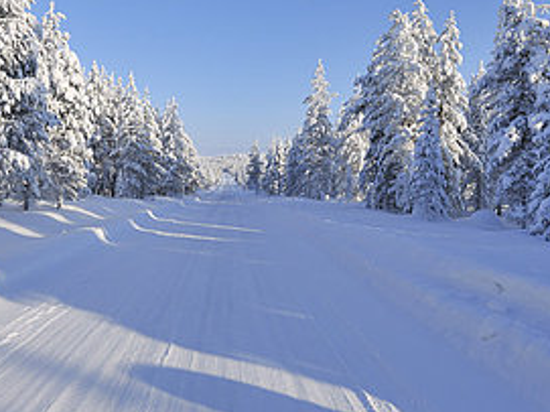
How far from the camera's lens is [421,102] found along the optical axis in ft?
98.5

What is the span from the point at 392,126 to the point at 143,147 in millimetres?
25293

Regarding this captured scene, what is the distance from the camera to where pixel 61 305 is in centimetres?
747

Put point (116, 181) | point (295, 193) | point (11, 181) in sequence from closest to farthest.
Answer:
point (11, 181) → point (116, 181) → point (295, 193)

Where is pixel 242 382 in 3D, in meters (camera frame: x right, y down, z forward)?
(-0.35, 1.75, 4.85)

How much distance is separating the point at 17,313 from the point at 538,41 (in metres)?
24.4

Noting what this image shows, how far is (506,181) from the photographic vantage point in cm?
2316

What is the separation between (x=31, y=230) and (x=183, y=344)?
14.2 metres

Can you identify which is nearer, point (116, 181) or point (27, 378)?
point (27, 378)

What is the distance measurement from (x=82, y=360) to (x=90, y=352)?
25cm

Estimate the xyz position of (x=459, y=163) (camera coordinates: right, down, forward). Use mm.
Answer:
(12054, -3002, 31055)

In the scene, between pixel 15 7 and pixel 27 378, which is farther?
pixel 15 7

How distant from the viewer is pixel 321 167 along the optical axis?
174 ft

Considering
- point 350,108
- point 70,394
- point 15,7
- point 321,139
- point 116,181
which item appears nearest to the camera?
point 70,394

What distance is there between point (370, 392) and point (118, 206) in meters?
28.7

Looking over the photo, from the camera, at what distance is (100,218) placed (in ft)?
77.0

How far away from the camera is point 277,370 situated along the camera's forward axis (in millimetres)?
5189

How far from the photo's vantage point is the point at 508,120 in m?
23.2

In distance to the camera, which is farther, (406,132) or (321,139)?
(321,139)

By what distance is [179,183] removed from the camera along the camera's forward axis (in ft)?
211

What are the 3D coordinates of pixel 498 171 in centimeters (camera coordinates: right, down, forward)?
(1146, -195, 2460)

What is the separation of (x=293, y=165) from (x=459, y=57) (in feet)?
133

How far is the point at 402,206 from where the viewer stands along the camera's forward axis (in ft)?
96.0
